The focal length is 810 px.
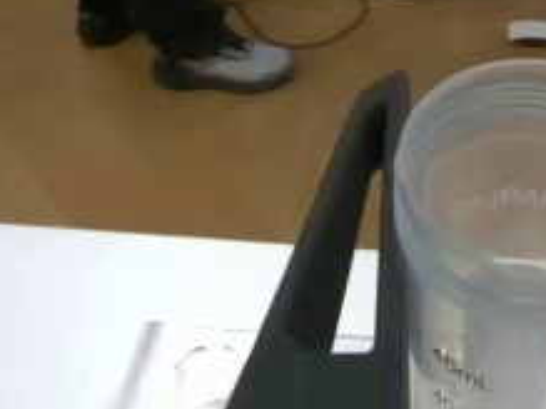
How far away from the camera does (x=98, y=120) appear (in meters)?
1.618

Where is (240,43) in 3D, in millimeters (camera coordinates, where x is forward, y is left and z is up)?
(1616, 59, 318)

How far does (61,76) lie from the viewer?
5.663 feet

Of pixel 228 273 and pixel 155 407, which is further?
pixel 228 273

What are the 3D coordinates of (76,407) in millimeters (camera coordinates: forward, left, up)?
(370, 80, -84)

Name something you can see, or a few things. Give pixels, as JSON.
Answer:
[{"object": "slim clear plastic tube", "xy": [534, 265]}]

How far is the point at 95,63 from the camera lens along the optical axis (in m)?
1.749

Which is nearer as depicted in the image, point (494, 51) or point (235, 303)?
point (235, 303)

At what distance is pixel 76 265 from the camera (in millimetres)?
423

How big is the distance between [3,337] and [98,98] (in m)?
1.313

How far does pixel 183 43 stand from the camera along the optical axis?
5.064ft

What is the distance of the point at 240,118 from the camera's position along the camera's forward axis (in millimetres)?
1579

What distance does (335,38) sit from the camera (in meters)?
1.725

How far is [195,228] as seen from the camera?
1395mm

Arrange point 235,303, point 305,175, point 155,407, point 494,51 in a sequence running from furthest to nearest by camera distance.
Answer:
1. point 494,51
2. point 305,175
3. point 235,303
4. point 155,407

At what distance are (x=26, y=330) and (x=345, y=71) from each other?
1311 mm

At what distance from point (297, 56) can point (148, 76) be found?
0.992 ft

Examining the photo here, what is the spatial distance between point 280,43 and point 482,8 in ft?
1.518
